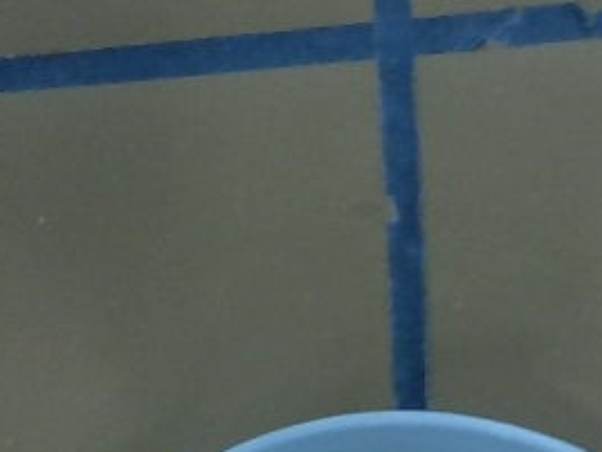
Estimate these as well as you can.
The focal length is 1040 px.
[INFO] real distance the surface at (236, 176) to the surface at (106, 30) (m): 0.05
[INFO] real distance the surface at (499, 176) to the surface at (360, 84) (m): 0.04
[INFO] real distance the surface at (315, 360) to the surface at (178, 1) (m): 0.10
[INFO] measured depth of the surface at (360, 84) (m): 0.27
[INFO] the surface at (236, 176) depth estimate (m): 0.28
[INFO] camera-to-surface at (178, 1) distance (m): 0.28
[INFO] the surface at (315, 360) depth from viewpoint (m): 0.27
